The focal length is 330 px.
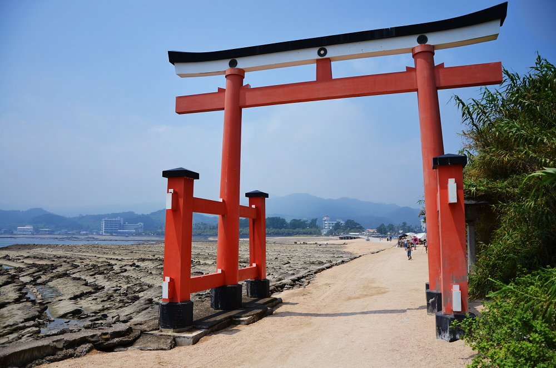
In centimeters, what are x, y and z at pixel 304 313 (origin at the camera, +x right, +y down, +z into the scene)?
(64, 313, 807)

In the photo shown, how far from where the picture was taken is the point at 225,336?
611 centimetres

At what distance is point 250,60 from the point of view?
845 cm

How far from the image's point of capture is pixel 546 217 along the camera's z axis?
6.32m

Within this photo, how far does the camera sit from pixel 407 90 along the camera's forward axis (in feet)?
24.3

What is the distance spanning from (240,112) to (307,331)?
5.30 metres

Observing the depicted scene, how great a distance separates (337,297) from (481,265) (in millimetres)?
4246

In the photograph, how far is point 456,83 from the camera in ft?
23.5

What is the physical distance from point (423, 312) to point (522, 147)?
393 cm

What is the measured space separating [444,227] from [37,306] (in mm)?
12291

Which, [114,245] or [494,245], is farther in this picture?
[114,245]

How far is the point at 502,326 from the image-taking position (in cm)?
392

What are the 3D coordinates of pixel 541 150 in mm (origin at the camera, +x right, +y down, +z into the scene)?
(5156, -657, 6520)

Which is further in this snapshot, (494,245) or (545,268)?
(494,245)

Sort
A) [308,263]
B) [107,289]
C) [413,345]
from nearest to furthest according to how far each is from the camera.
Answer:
[413,345], [107,289], [308,263]

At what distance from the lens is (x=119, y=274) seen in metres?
17.5

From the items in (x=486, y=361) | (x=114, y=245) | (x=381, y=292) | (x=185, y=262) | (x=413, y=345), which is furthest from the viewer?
(x=114, y=245)

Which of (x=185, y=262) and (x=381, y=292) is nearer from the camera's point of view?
(x=185, y=262)

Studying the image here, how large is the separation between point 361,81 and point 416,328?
17.1 feet

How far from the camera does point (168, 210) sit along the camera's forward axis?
6438 mm

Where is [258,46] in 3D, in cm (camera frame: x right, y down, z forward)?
(-49, -342, 832)

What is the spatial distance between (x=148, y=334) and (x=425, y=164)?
21.0 ft

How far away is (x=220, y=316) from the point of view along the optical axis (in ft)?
22.9
